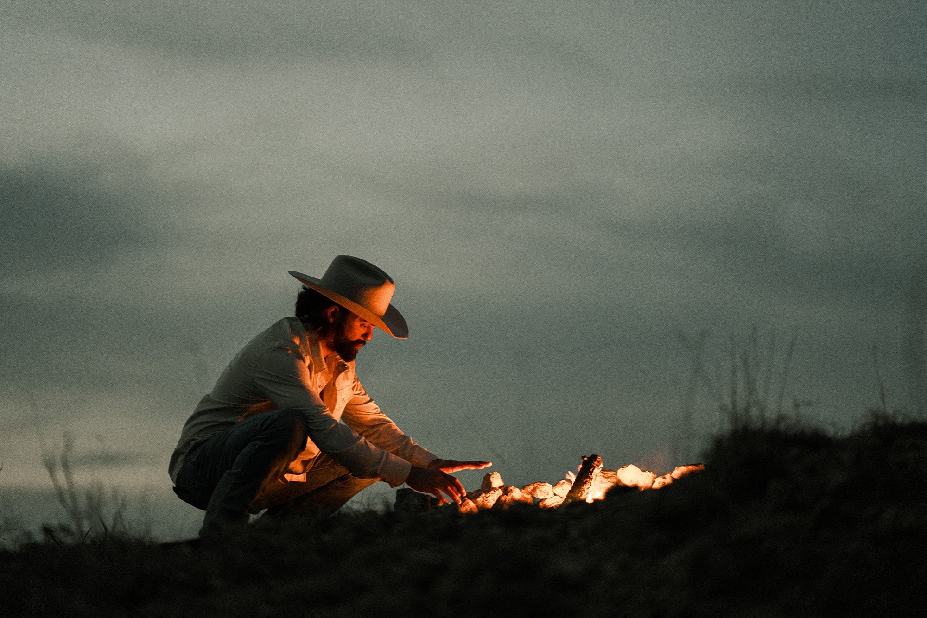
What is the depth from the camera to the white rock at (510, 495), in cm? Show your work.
Edges: (492, 505), (533, 499)
Actual span across the view ~ 25.9 cm
Span in pixels = sqrt((533 - 492)**2 + (505 - 499)**2) = 41 px
Focal length ~ 800 px
Depth = focal length * actual span / span in pixels = 800 * 25.9 / 41 = 505.4 cm
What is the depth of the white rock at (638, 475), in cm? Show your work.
Edges: (616, 471), (652, 485)
Actual span across the view ~ 24.3 cm
Span in pixels = sqrt((652 - 616)**2 + (485 - 471)**2) = 39 px
Depth = focal length * actual span / span in pixels = 800 * 24.3 / 39 = 498.5 cm
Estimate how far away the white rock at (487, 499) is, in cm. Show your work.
Edges: (469, 497), (502, 492)
Actual span across the view ~ 21.7 cm
Span in pixels = sqrt((502 - 469)**2 + (497 - 492)**2) = 33 px
Depth = focal length * actual span / span in pixels = 800 * 21.7 / 33 = 526.1 cm
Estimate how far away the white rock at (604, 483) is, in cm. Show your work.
Edges: (588, 500), (617, 473)
Actual span across the view ~ 24.6 cm
Span in pixels = sqrt((617 - 588)**2 + (500 - 473)**2) = 40 px
Depth = focal length * actual span / span in pixels = 800 * 24.6 / 40 = 492.0 cm
